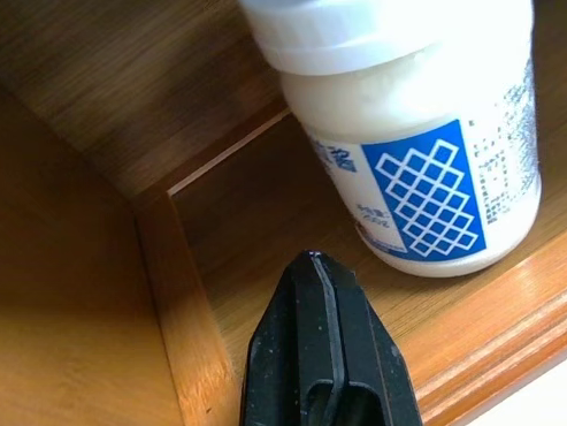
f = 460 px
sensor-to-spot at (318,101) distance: 10.3 centimetres
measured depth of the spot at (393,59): 9.0 centimetres
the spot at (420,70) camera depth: 9.1 centimetres
